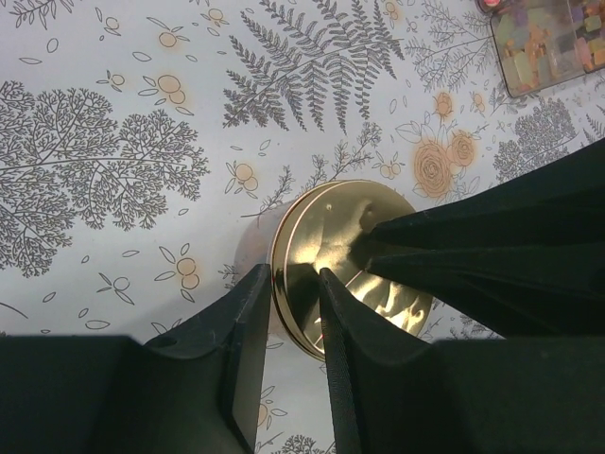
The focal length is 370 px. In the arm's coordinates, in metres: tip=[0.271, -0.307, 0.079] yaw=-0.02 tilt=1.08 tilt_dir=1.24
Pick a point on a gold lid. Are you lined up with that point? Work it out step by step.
Gold lid: at (324, 229)
Spot straight below the gripper: (291, 275)
Gap right in the image ≈ 0.013 m
Gap up in the image ≈ 0.019 m
Image right, in the arm's axes = (cos(yaw), sin(yaw)) = (cos(-0.02), sin(-0.02)) = (1.000, -0.020)
Image up, in the arm's axes = (-sin(yaw), cos(yaw)) = (0.020, 1.000)
Move = gap right × image right + gap up × image up = 0.013 × (1.000, -0.020) + 0.019 × (0.020, 1.000) = (0.013, 0.019) m
Goal = tip + move = (0.271, -0.307) + (0.013, 0.019) = (0.284, -0.288) m
Distance to move = √(0.013² + 0.019²) = 0.023 m
Lined up (within 0.02 m)? 0.023 ≥ 0.02, so no
